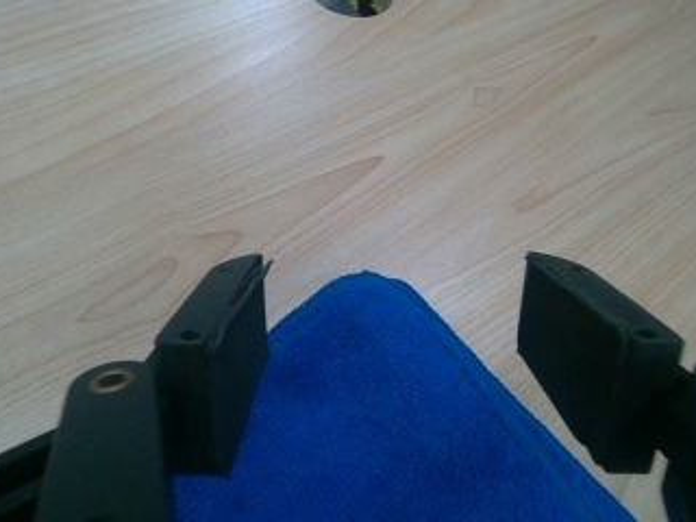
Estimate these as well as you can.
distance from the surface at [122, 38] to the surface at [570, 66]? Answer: Roughly 0.235 m in a straight line.
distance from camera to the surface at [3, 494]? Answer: The depth is 0.061 m.
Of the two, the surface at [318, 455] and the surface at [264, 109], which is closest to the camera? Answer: It's the surface at [318, 455].
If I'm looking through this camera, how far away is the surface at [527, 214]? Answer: The depth is 0.209 m.
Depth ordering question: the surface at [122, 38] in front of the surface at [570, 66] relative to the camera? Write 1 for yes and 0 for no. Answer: 1
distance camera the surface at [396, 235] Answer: Around 0.192 m.
